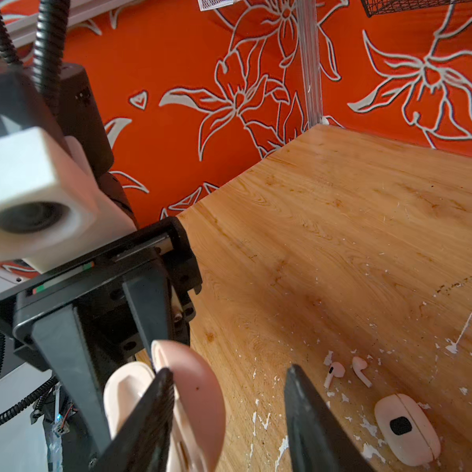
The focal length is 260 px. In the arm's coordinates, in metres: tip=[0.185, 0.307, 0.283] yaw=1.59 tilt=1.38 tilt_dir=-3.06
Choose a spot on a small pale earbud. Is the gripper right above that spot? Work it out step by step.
Small pale earbud: pixel (358, 362)
Going straight down, the gripper lands: below the image
Error right in the image ≈ 0.080 m
Error up in the image ≈ 0.120 m
Image right, in the arm's axes = (cos(yaw), sin(yaw)) = (cos(1.59), sin(1.59)) = (-0.019, 1.000)
Image up, in the arm's axes = (-sin(yaw), cos(yaw)) = (-1.000, -0.019)
Move = error right × image right + error up × image up = 0.080 × (-0.019, 1.000) + 0.120 × (-1.000, -0.019) = (-0.122, 0.078) m
Target = tip + move = (0.185, 0.307) + (-0.122, 0.078) = (0.063, 0.385) m
Distance to move = √((-0.122)² + 0.078²) = 0.145 m
Lined up (within 0.02 m)? 0.145 ≥ 0.02, so no
